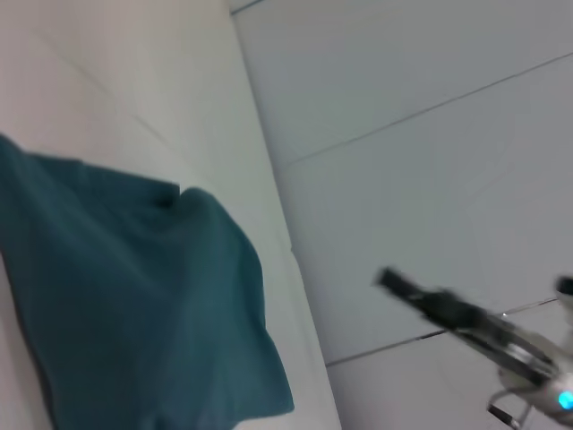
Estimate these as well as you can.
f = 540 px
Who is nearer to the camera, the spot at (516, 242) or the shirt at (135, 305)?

Pretty sure it's the shirt at (135, 305).

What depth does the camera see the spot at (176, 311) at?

32.1 centimeters or so.

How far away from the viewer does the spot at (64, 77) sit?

Approximately 42.7 centimeters.

